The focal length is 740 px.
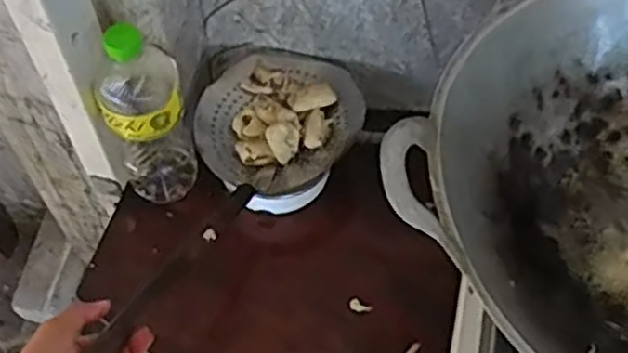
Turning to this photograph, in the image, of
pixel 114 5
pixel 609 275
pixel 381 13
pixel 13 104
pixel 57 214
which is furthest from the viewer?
pixel 57 214

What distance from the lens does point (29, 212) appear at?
56.70 inches

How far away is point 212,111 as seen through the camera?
2.560ft

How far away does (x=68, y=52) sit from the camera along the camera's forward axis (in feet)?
2.002

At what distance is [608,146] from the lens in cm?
58.7

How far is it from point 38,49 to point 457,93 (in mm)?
341

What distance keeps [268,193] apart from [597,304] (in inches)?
13.10

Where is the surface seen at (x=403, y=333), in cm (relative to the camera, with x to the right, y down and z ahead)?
(8.7, 15.2, 72.7)

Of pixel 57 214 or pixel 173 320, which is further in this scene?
pixel 57 214

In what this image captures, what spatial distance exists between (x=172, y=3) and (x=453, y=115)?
0.303 m

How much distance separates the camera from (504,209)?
52.3cm

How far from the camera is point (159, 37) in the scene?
2.227 feet

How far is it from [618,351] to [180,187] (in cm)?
47.0

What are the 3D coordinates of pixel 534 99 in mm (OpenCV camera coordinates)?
(166, -58, 567)

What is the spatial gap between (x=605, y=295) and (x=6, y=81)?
0.647 m

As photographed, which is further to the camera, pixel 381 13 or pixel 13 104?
pixel 13 104

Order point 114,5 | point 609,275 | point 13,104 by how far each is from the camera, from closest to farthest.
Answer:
point 609,275, point 114,5, point 13,104

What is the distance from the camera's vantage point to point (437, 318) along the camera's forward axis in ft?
2.394

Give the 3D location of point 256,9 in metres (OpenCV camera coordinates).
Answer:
(-0.060, -0.175, 0.768)

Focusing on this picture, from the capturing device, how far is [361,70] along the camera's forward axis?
0.813 metres

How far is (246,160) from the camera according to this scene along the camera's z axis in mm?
760

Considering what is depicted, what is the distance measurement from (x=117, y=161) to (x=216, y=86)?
13.3 cm

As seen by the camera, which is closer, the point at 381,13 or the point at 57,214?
the point at 381,13
